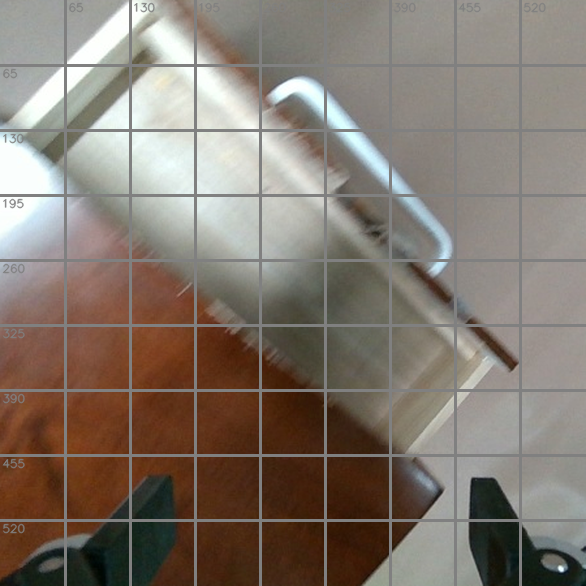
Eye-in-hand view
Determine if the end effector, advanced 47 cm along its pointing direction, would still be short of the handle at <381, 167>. No.
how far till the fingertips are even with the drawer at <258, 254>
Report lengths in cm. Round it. 20 cm.
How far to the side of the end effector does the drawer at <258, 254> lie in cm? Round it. Left: 6 cm.
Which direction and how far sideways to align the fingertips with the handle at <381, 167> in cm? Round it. Right: 3 cm.
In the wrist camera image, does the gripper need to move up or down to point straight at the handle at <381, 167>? Up.
